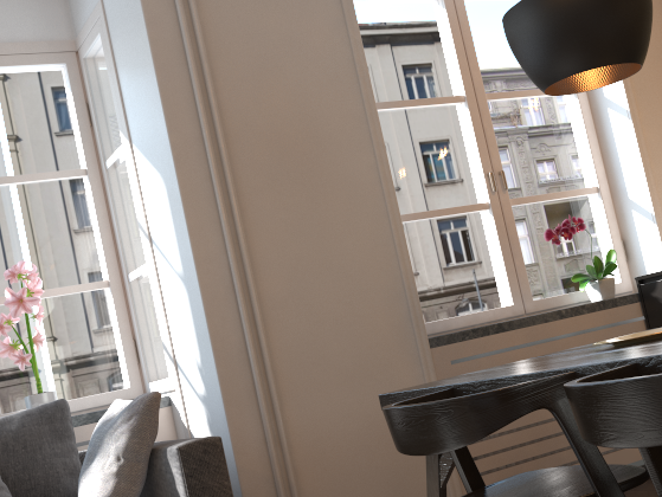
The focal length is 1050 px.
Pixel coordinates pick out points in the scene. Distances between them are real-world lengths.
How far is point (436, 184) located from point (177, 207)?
49365 millimetres

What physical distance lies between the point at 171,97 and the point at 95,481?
151 centimetres

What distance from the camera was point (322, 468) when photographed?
408cm

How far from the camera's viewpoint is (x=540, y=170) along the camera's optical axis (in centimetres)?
5949

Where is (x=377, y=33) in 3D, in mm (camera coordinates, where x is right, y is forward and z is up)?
(2381, 53930, 11009)

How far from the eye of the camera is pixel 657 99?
17.3 ft

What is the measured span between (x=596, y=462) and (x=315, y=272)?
83.8 inches

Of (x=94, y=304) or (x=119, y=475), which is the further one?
(x=94, y=304)

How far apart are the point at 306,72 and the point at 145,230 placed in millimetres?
949

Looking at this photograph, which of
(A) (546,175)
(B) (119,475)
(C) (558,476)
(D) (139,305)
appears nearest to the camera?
(C) (558,476)

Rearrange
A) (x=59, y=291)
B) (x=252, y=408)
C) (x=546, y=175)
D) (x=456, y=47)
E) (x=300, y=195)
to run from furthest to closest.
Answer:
(x=546, y=175) > (x=456, y=47) > (x=59, y=291) > (x=300, y=195) > (x=252, y=408)

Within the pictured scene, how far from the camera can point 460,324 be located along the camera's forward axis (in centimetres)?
476

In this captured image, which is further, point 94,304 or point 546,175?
point 546,175

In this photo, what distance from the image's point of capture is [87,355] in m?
53.3

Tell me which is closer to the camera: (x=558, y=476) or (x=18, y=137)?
(x=558, y=476)

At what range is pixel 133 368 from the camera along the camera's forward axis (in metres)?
4.80

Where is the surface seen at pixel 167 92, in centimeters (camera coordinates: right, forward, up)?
(-63, 410, 60)

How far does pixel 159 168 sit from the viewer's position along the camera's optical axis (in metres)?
4.21

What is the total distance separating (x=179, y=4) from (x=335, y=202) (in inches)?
39.5

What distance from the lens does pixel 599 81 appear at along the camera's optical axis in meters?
3.04

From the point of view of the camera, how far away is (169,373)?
4.45m

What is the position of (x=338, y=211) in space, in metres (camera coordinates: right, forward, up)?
(0.03, 4.33, 0.15)

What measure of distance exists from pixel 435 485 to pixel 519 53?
1227mm
